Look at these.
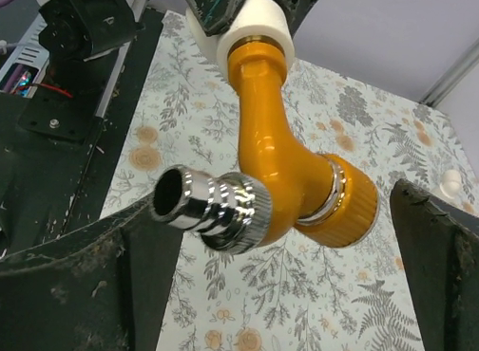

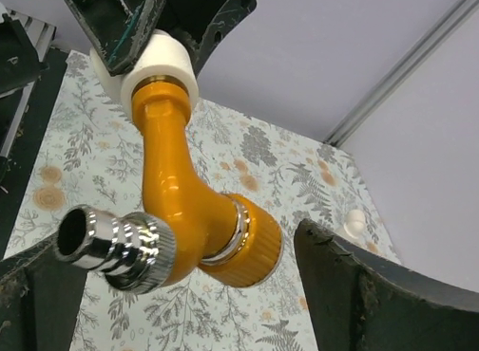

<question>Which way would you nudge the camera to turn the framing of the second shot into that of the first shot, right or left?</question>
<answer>left</answer>
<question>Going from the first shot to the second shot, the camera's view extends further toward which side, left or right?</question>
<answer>right</answer>
